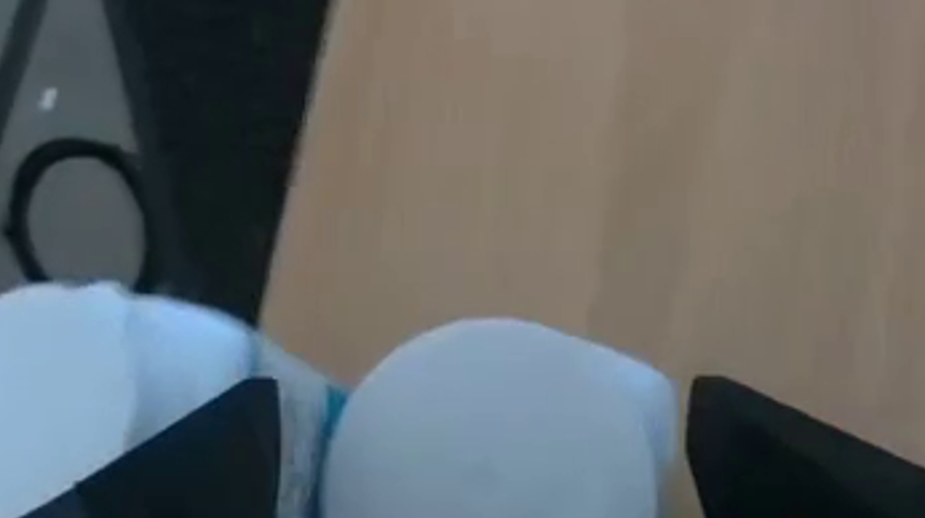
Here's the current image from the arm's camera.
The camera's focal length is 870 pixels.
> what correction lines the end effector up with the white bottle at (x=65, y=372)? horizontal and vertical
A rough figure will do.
left 2 inches; up 0 inches
